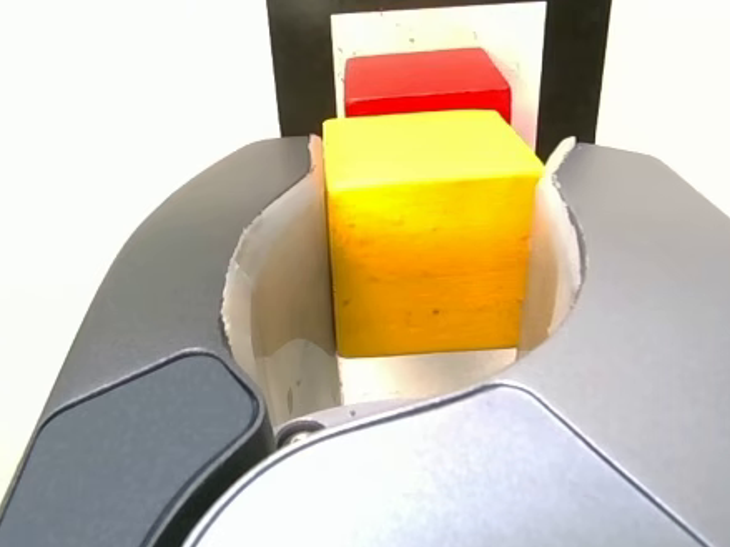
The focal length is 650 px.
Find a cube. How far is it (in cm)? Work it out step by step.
Position in the image: (446, 78)
Endpoints: (344, 79), (507, 86)
Apparent size = √((507 − 344)² + (86 − 79)²) = 163 px
Real size ≈ 4.1 cm
Depth = focal length × real size / apparent size = 650 × 4.1 / 163 = 16.3 cm
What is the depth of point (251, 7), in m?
0.187
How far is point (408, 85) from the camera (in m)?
0.159
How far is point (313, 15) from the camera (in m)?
0.187
